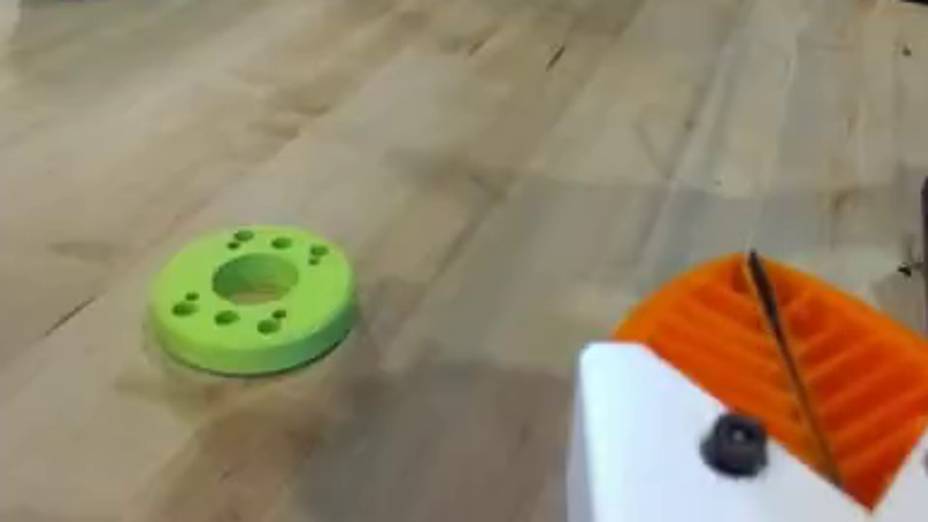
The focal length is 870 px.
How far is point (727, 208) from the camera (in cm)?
53.9
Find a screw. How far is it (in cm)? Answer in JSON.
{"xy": [729, 463], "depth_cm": 11.2}
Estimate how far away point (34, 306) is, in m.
0.401
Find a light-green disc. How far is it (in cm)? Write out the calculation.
Position in the image: (253, 309)
Edge pixels: (150, 300), (354, 300)
Size in the image = 354 - 150 = 204 px
Actual size ≈ 8.8 cm
Distance = focal length * actual size / size in the image = 870 * 8.8 / 204 = 37.5 cm
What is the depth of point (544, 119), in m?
0.609
